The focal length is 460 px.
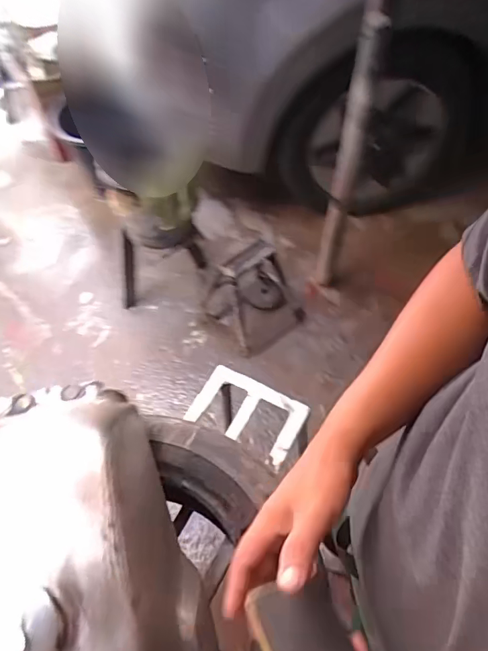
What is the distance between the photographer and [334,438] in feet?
1.27

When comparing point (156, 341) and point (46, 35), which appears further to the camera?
point (156, 341)

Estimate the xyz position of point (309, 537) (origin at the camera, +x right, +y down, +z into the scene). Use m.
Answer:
(0.048, 0.157, 0.333)

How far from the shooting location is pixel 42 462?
559 millimetres

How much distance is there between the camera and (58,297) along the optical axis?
176.8 centimetres

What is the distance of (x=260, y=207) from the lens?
195.1cm

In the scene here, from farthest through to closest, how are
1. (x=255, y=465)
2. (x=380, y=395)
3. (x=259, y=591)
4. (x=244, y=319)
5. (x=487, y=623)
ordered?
(x=244, y=319) > (x=255, y=465) > (x=380, y=395) > (x=259, y=591) > (x=487, y=623)

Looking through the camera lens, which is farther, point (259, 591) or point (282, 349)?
point (282, 349)

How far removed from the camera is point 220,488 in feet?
2.08

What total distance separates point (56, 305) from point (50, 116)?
0.73 meters

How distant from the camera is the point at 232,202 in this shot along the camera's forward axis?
74.08 inches

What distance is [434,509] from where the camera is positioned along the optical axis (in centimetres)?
30.8

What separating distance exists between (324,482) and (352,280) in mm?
1469

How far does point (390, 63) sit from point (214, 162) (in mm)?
841

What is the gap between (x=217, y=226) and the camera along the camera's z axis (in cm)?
187.9

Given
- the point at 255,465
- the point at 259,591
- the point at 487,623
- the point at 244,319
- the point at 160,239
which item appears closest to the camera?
the point at 487,623

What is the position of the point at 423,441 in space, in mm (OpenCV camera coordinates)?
(143, 92, 357)

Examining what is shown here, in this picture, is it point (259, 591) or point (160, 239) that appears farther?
point (160, 239)

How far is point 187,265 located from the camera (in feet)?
5.80

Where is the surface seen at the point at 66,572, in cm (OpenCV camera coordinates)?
(-14.9, 20.9, 38.7)

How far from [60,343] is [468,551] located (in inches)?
62.35

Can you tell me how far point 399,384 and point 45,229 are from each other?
2.06 meters

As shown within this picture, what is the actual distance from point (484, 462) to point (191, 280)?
162.1 cm
